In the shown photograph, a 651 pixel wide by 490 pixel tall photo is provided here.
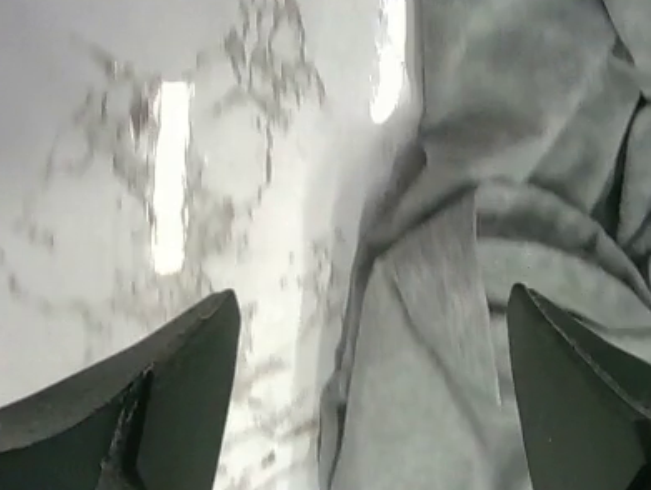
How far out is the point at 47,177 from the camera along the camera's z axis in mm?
170

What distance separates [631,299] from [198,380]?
0.701ft

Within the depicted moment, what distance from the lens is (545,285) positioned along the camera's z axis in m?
0.245

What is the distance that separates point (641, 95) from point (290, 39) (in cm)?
15.8

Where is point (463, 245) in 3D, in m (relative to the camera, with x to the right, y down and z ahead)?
(0.044, 0.000, 0.205)

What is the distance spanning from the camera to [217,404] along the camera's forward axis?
0.130 meters

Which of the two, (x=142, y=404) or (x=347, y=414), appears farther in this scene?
(x=347, y=414)

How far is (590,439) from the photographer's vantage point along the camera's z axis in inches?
3.45

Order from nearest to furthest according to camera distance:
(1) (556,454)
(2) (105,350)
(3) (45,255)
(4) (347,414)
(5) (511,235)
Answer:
(1) (556,454), (3) (45,255), (2) (105,350), (5) (511,235), (4) (347,414)

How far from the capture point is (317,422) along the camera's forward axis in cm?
28.2

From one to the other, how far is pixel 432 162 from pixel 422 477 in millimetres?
146

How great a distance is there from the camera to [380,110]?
0.673 feet

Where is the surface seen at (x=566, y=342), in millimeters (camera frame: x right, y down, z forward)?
(39, 16, 102)

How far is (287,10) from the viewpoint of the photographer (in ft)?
0.566

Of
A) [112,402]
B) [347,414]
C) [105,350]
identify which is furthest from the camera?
[347,414]

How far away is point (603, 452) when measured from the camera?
3.25 inches

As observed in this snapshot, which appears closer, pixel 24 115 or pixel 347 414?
pixel 24 115

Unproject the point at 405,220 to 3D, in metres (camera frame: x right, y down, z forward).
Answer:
(0.027, -0.008, 0.219)

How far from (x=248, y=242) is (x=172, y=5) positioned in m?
0.078

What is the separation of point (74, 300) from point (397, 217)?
0.338 feet

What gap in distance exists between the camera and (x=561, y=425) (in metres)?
0.102

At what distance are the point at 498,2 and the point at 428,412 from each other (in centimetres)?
15.7
